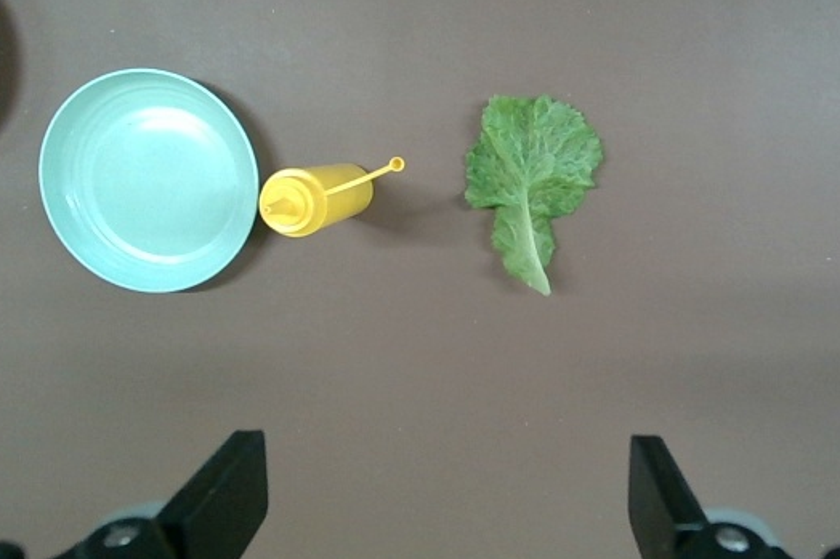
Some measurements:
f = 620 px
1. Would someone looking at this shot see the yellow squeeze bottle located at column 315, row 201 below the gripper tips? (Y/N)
N
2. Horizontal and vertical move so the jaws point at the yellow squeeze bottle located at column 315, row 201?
Left by 0.107 meters, then up by 0.045 meters
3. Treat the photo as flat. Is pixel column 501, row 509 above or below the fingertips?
Below
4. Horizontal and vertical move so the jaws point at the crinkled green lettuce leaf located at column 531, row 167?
Right by 0.046 meters, then up by 0.065 meters
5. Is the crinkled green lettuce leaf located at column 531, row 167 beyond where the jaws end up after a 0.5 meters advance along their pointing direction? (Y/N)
N
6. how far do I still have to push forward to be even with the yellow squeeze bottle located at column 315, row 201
0.261 meters
